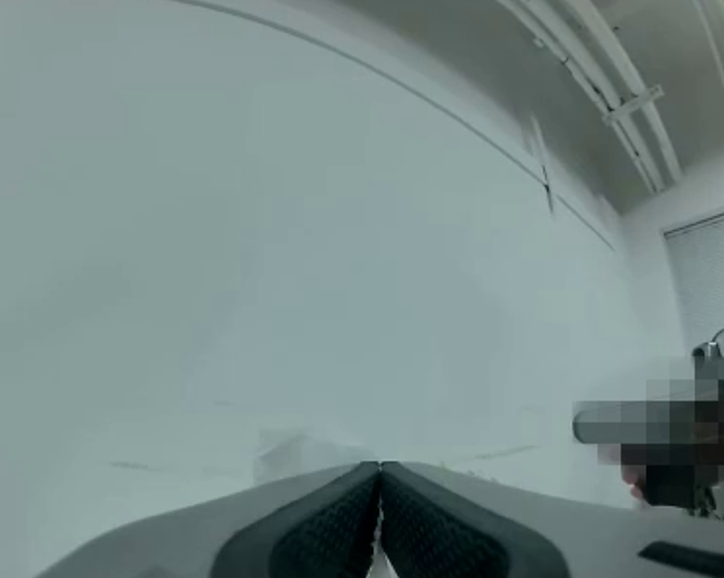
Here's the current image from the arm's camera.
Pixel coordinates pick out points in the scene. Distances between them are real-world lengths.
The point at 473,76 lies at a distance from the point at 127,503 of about 1852 mm.
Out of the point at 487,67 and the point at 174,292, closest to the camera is the point at 174,292.
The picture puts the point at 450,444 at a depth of 563 mm.
